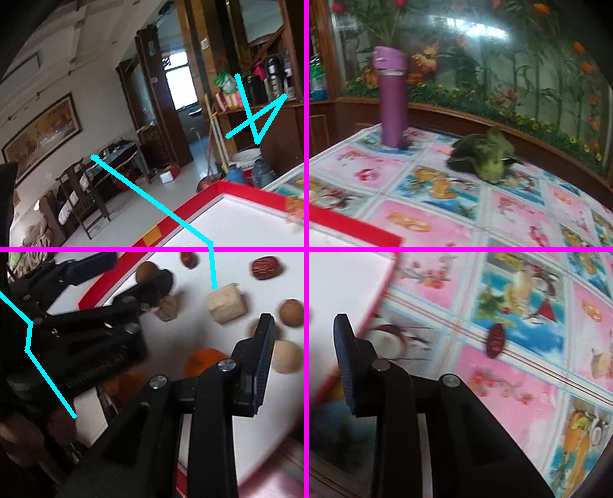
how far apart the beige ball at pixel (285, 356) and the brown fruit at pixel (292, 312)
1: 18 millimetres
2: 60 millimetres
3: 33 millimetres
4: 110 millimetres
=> 3
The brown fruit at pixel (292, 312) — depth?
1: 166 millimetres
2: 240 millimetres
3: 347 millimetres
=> 1
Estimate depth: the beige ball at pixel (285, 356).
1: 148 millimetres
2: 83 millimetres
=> 1
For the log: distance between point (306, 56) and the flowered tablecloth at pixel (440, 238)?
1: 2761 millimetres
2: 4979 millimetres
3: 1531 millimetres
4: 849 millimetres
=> 3
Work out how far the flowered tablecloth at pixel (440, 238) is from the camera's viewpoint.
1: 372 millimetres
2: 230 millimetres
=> 2
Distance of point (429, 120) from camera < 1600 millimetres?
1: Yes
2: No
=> 1
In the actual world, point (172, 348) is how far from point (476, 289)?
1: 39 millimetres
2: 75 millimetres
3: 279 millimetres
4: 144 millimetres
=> 3
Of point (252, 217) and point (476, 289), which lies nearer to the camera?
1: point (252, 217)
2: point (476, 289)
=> 2
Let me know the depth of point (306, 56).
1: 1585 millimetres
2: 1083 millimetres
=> 2
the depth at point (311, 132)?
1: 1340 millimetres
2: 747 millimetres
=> 1
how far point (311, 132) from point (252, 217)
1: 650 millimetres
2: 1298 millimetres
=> 2
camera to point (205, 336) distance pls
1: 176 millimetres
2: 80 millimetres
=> 1
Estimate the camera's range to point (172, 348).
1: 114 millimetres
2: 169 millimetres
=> 2
